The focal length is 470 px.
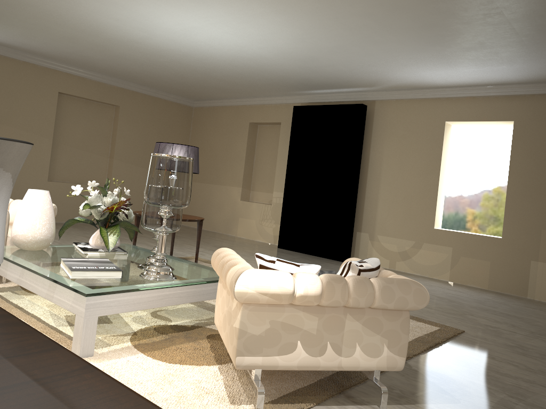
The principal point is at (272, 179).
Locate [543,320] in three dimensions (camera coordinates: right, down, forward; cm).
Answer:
(233, 123, 408)

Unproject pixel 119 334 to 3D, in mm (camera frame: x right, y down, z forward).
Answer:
(-816, 828, 2512)

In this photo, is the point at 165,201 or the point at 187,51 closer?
the point at 165,201

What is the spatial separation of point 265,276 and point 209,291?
0.98 m

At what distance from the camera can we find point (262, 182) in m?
8.01

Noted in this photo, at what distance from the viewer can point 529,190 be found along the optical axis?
5.20 m

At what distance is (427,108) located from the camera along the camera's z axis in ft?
19.8

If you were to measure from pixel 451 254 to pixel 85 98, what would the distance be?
19.0 ft

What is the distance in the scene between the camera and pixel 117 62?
21.4 feet

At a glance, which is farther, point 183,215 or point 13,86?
point 13,86

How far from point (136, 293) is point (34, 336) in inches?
89.6

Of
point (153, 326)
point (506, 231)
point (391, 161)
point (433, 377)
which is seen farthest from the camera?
point (391, 161)

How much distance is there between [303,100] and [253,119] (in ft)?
3.50

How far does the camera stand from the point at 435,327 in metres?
3.38

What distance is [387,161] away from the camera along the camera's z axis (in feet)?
20.7

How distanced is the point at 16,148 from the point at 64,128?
20.6ft

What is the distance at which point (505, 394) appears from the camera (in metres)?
2.31

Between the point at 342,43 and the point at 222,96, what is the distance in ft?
12.7

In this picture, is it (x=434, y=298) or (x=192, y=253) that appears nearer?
(x=434, y=298)

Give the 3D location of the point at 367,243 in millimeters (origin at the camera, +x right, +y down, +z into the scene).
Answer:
(1276, 874, 6402)

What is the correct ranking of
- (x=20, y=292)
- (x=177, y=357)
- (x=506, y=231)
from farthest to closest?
(x=506, y=231), (x=20, y=292), (x=177, y=357)

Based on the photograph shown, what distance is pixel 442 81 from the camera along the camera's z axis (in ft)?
18.4

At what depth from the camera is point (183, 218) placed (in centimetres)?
441
